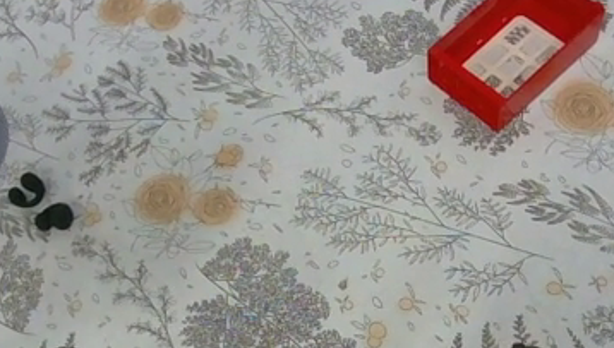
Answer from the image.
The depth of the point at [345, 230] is 48.2 cm.
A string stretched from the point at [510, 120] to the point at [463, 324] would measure 14.3 cm.
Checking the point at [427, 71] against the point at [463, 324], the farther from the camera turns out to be the point at [427, 71].
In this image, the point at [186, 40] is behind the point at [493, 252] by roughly 12.5 cm.
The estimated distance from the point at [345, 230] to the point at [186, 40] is 20.7 cm.
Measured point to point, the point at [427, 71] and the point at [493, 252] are 14.2 cm apart.
